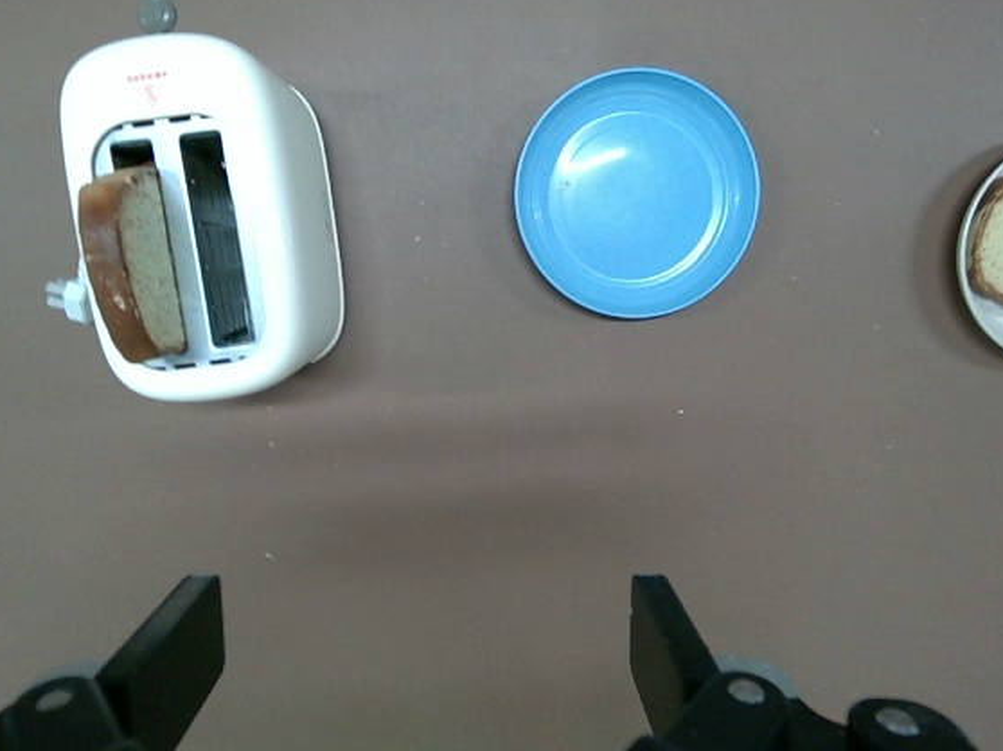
The toaster at (177, 103) or the blue plate at (637, 176), farther from camera?
blue plate
The blue plate at (637, 176) — how wide is it in reality, in cm?
19.8
Guess how far the bread slice at (126, 243) is from the lens. In cm, please.
35.6
